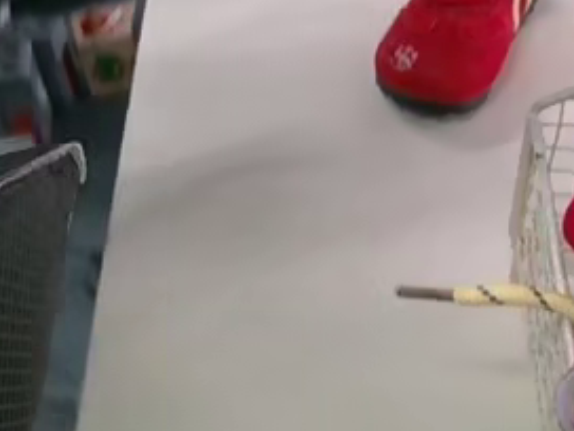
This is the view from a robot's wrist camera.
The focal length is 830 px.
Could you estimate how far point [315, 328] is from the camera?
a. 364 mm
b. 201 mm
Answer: a. 364 mm
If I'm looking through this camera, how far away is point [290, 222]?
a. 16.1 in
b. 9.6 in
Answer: a. 16.1 in
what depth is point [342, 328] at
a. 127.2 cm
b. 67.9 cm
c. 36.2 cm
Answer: c. 36.2 cm
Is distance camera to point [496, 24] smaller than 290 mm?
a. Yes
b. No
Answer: b. No
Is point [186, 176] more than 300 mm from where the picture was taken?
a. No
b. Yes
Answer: b. Yes
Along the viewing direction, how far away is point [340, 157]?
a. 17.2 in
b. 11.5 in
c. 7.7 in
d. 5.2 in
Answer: a. 17.2 in
